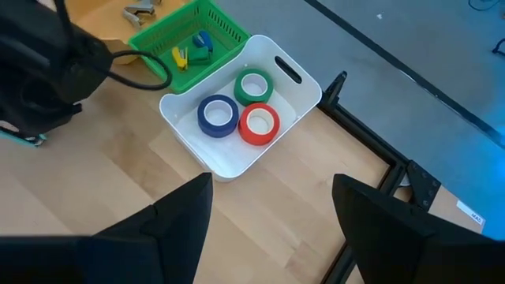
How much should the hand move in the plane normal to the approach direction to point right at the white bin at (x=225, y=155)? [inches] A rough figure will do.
Left by 2 in; down by 4 in.

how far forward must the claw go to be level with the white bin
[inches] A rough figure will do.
About 10 in.

